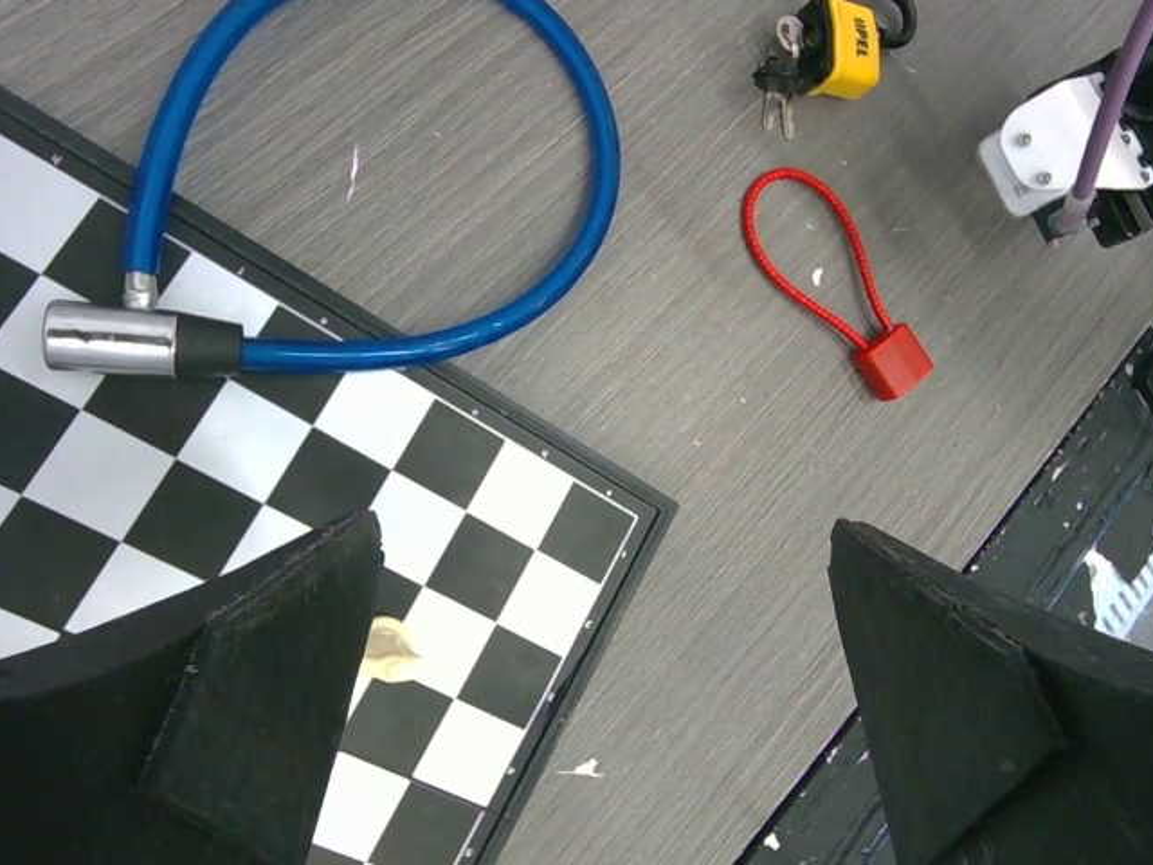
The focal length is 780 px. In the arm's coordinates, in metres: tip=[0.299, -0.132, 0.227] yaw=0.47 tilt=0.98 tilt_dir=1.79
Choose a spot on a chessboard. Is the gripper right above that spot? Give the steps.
Chessboard: pixel (33, 361)
Spot straight below the gripper: (451, 503)
Offset right in the picture ≈ -0.151 m
Offset up in the picture ≈ 0.052 m
Picture right, in the arm's axes = (cos(yaw), sin(yaw)) = (cos(0.47), sin(0.47)) = (0.892, 0.453)
Picture up, in the arm's axes = (-sin(yaw), cos(yaw)) = (-0.453, 0.892)
Move = offset right × picture right + offset up × picture up = -0.151 × (0.892, 0.453) + 0.052 × (-0.453, 0.892) = (-0.158, -0.022) m
Goal = tip + move = (0.299, -0.132) + (-0.158, -0.022) = (0.141, -0.154) m
Length of the move = √((-0.158)² + (-0.022)²) = 0.160 m
Lined up (within 0.02 m)? 0.160 ≥ 0.02, so no
